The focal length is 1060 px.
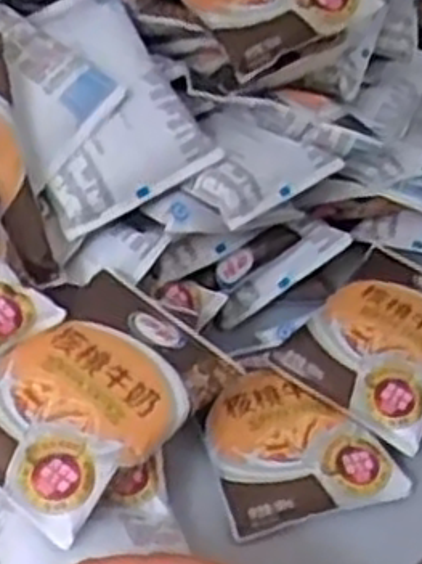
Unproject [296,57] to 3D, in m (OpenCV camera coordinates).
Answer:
(0.050, -0.128, 0.634)

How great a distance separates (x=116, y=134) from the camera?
1.987 feet

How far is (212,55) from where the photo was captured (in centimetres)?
66.2

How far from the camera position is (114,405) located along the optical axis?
52.3 cm

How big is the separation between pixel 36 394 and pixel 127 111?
0.573 feet

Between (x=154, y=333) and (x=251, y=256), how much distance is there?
5.31 inches

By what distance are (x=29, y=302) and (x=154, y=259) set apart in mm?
88

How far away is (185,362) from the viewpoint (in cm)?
54.9

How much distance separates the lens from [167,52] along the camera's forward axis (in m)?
0.671

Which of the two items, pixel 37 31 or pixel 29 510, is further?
pixel 37 31

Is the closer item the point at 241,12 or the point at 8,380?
the point at 8,380

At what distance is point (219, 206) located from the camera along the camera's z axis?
610mm

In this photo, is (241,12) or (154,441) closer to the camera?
(154,441)

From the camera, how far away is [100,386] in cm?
52.9

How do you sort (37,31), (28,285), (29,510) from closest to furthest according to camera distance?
1. (29,510)
2. (28,285)
3. (37,31)

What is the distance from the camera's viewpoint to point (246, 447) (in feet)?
1.851

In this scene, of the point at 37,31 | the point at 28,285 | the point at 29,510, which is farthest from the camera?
the point at 37,31

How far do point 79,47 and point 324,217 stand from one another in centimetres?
18.6

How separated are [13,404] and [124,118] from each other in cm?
17.9

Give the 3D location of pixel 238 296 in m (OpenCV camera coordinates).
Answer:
(0.017, 0.010, 0.678)

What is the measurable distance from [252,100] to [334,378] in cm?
16.9

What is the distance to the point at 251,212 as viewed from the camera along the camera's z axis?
61.0 cm

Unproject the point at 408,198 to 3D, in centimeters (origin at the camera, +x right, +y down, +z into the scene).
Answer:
(12.5, -5.2, 67.7)
